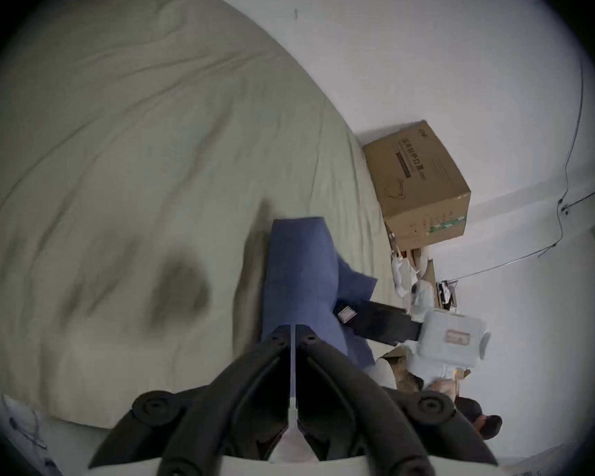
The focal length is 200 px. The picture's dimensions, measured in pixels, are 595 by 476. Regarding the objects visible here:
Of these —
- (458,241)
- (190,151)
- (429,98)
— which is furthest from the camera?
(458,241)

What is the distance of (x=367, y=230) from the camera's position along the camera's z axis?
55.2 centimetres

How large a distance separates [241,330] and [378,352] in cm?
41.9

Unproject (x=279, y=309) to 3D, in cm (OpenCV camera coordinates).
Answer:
(-1.6, 6.2, 16.2)

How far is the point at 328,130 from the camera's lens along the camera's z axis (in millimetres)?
571

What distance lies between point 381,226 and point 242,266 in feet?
2.402

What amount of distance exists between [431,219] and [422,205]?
152 mm

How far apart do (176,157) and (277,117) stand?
236 mm

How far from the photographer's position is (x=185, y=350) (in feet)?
0.344

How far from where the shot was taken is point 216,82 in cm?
20.2

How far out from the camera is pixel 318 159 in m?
0.401

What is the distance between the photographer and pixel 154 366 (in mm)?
83

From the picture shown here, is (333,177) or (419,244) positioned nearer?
(333,177)

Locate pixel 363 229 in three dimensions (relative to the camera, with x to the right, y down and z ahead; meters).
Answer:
(0.178, -0.025, 0.515)

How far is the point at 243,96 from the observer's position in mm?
245

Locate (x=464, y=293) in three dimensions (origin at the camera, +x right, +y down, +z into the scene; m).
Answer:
(2.492, 0.786, 2.160)

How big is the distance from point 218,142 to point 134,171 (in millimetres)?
99

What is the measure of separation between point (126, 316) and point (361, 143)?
4.622 feet

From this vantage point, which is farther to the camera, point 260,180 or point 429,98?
point 429,98

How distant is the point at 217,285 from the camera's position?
14.2cm

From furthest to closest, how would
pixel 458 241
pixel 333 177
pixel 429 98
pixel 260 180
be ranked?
pixel 458 241
pixel 429 98
pixel 333 177
pixel 260 180

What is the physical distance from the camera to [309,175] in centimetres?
33.5

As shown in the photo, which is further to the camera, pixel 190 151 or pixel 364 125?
pixel 364 125
